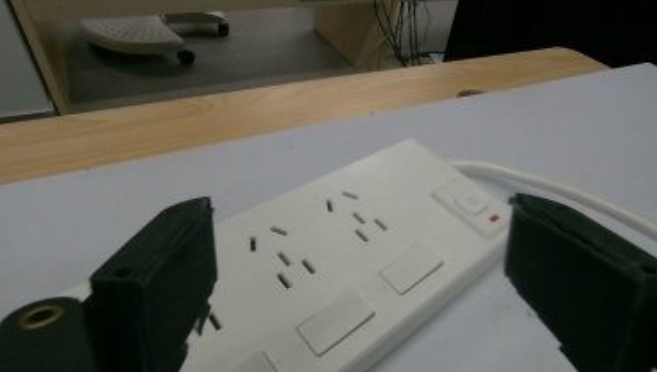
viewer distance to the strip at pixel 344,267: 6.6 inches.
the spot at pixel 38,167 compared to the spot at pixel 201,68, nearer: The spot at pixel 38,167.
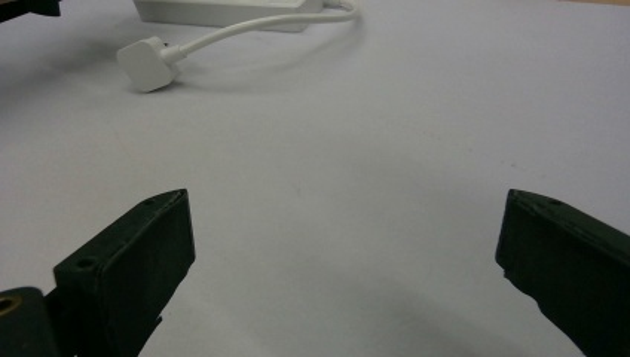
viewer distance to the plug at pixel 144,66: 10.0 inches.
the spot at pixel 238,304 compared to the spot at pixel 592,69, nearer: The spot at pixel 238,304.
